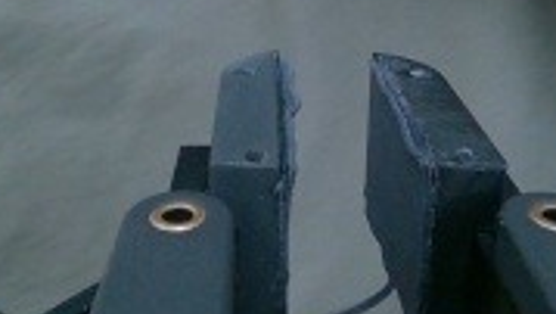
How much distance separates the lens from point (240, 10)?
0.799 ft

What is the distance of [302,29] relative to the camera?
24.2 cm

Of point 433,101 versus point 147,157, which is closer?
point 433,101

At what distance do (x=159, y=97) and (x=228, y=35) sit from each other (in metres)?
0.04

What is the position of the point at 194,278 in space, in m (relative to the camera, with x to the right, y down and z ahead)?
(-0.008, 0.011, 0.065)

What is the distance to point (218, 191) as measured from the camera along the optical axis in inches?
3.15

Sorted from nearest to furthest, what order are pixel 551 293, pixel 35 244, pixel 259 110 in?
pixel 551 293 → pixel 259 110 → pixel 35 244

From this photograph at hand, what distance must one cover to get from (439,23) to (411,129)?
0.577 feet

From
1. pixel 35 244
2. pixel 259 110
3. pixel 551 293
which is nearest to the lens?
pixel 551 293

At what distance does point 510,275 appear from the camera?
6.9 centimetres

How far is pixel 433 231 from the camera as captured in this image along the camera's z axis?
7.7 centimetres

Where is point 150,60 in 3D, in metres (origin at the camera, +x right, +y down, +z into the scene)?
(-0.044, -0.033, 0.229)

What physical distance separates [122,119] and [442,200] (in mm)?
159

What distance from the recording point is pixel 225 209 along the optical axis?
0.07 m

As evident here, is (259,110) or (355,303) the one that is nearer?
(259,110)

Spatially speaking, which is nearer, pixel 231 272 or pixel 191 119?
pixel 231 272

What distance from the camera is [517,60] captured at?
0.804 feet

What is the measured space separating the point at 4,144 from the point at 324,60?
11.0cm

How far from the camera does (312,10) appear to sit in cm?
24.5

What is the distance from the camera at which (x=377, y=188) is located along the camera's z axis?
96 mm

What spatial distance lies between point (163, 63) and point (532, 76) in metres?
0.13

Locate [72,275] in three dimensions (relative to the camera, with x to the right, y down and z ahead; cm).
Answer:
(-5.9, 3.4, 19.9)
